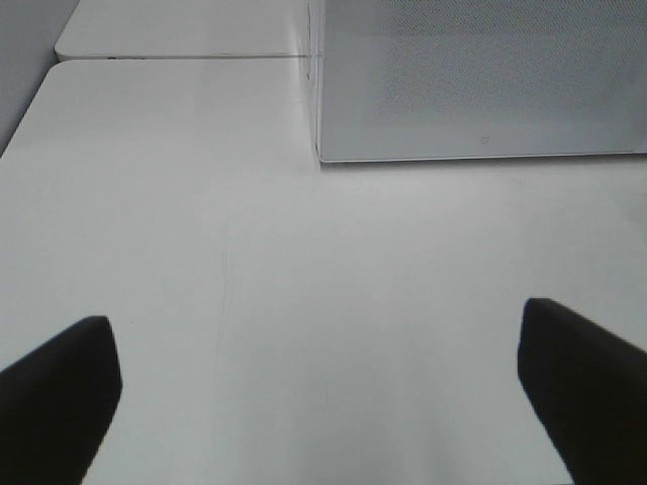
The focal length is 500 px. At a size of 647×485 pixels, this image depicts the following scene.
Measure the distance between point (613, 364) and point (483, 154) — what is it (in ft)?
1.573

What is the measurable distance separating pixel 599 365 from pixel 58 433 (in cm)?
10.2

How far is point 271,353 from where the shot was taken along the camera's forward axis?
405mm

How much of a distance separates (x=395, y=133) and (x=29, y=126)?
1.399ft

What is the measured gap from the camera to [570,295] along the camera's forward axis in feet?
1.463

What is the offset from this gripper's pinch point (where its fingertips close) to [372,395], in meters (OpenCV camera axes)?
(0.039, 0.102, 0.262)

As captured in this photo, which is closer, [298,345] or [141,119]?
[298,345]

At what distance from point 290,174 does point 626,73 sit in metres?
0.339

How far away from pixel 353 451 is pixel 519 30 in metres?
0.367

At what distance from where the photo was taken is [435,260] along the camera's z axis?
469 mm

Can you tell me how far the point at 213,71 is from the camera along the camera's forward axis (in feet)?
2.220

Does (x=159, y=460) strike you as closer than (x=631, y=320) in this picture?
Yes

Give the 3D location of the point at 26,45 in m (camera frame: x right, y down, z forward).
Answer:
(-0.368, -0.218, 0.628)

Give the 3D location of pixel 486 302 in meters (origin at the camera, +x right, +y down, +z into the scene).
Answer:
(0.145, 0.072, 0.439)

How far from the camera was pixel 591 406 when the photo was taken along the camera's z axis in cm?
9.5

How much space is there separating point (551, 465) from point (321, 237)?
25.9 cm

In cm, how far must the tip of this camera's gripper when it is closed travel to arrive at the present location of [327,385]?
28.4

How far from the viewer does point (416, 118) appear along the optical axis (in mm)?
496

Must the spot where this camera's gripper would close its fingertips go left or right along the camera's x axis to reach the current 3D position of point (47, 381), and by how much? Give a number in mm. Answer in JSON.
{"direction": "left", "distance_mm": 50}

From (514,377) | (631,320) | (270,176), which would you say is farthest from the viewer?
(270,176)

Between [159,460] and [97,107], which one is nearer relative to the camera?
[159,460]

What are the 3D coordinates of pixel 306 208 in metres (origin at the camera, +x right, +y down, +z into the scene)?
(-0.015, -0.012, 0.512)

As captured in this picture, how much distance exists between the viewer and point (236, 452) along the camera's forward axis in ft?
1.164

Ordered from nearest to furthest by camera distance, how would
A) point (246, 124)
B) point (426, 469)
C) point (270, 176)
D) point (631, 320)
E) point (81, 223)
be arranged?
point (426, 469) → point (631, 320) → point (81, 223) → point (270, 176) → point (246, 124)

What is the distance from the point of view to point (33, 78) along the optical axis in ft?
2.108

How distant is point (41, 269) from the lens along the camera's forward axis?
0.456m

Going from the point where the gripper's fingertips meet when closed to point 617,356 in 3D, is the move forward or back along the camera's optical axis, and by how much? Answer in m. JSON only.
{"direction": "back", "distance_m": 0.031}
